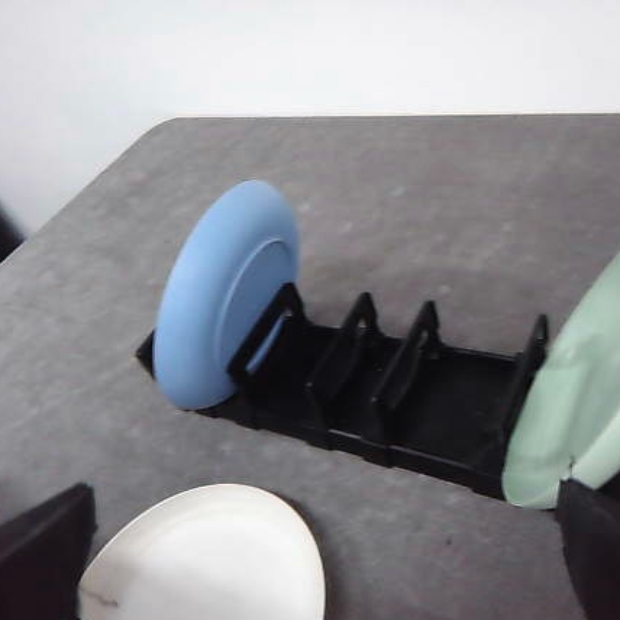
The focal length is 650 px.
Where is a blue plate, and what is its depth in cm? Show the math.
Pixel: (238, 254)
Edges: (166, 395), (277, 193)
Apparent span = √((277 − 166)² + (395 − 193)²) = 230 px
True span ≈ 18.0 cm
Distance = focal length × true span ÷ apparent span = 650 × 18.0 ÷ 230 = 50.9 cm
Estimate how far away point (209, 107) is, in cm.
104.5
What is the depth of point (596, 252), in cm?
58.7
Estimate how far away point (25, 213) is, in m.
1.701
